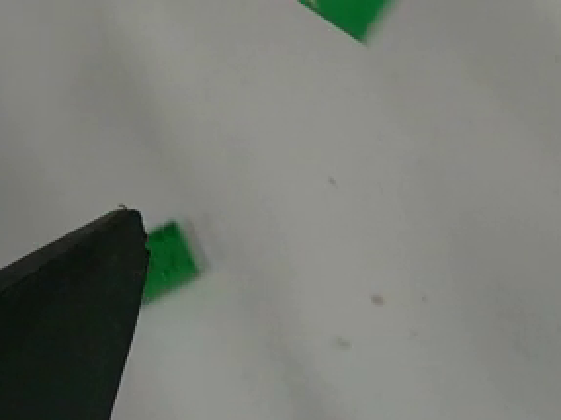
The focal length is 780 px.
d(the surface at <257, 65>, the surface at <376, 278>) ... 15.0 cm
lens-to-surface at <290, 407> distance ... 36.9 cm
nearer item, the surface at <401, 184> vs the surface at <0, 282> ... The surface at <0, 282>
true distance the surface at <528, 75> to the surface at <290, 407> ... 21.9 cm
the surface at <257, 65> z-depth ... 45.5 cm
